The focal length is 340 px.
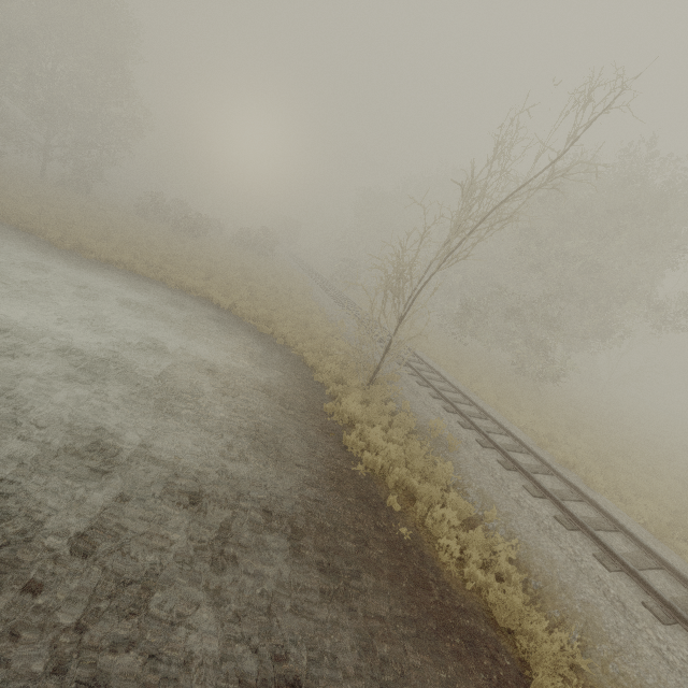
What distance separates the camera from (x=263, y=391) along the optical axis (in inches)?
412

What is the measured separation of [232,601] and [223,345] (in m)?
9.17

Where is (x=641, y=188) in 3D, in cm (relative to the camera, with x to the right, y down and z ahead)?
(1476, -771, 1708)

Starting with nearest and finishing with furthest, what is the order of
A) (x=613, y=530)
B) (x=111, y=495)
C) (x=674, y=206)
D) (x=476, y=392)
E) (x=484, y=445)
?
1. (x=111, y=495)
2. (x=613, y=530)
3. (x=484, y=445)
4. (x=476, y=392)
5. (x=674, y=206)

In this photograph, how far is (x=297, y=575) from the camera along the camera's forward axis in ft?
17.6

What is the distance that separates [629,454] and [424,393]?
36.9 ft

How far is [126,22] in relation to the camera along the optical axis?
26469 mm

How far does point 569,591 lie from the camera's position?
20.8ft

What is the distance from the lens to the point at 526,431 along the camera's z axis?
575 inches

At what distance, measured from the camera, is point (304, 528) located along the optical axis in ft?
20.5

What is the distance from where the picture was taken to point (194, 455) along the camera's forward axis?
276 inches

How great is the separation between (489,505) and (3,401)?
10428 mm

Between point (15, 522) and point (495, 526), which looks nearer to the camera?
point (15, 522)

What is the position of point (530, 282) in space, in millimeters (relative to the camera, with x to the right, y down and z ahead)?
(14614, -4843, 26953)

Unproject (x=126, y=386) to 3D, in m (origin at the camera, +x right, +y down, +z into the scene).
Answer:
(-5.31, 1.04, 8.39)

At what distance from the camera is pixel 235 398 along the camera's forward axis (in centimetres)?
959

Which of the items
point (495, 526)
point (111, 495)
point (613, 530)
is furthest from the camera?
point (613, 530)

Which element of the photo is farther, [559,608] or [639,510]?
[639,510]

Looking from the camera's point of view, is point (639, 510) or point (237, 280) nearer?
point (639, 510)

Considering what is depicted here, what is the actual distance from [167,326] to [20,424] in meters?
6.68

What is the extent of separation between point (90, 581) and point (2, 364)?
19.5 feet
